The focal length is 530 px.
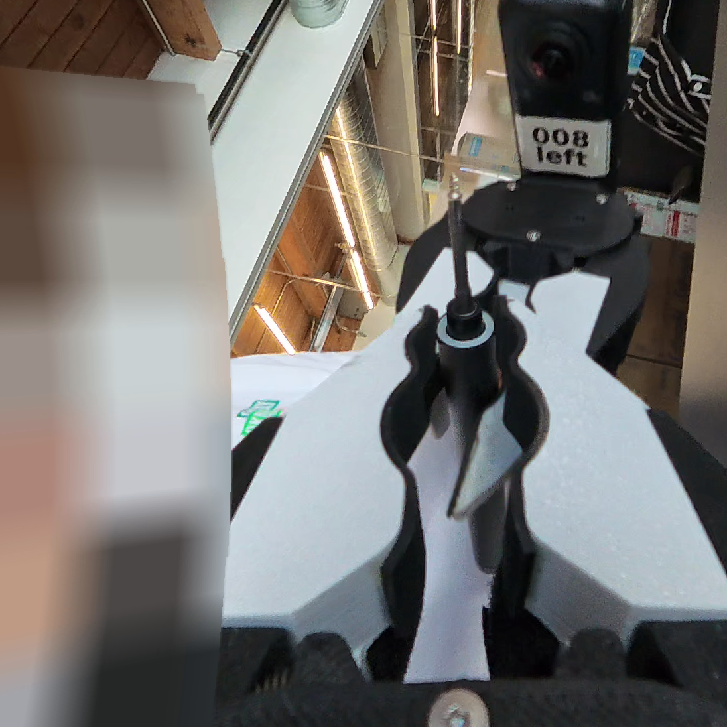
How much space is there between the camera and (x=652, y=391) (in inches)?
94.87

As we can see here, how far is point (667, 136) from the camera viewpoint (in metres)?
1.236

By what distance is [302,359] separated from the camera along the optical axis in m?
0.433

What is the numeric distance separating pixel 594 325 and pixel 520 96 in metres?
0.097

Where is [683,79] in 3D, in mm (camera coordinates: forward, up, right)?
(1051, 631, 710)

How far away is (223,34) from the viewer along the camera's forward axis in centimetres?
332.6

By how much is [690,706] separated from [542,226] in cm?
18.7

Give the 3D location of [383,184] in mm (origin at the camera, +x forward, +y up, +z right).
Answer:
(4971, 1666, 243)

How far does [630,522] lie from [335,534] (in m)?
0.041

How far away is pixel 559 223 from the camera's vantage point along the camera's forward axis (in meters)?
0.205

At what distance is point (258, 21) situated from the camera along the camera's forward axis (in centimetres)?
333.5

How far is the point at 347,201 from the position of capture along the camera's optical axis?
494.1cm

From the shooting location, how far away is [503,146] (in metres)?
2.899

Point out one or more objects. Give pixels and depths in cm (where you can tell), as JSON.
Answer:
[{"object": "screwdriver", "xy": [465, 363], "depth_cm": 13.4}, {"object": "small screw", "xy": [455, 190]}, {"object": "silver clip", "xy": [486, 460], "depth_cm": 14.0}]
